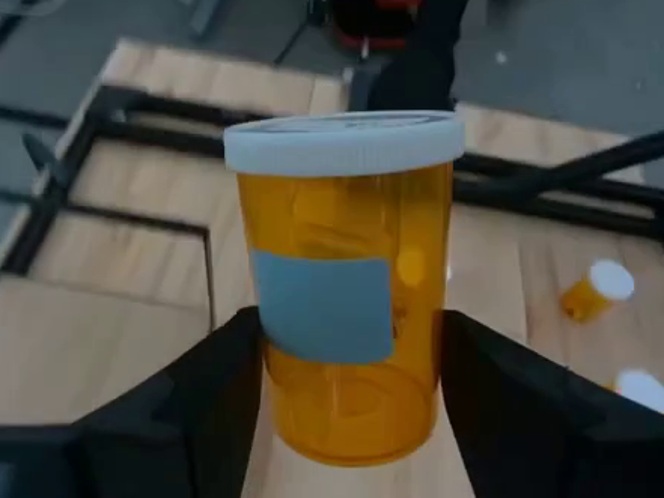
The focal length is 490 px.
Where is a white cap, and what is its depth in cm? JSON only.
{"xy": [374, 142], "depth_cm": 7.5}
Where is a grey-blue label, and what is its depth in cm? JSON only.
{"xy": [324, 295], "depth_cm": 8.6}
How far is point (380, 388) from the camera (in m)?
0.094
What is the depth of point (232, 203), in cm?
56.7
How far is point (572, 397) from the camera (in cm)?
6.7
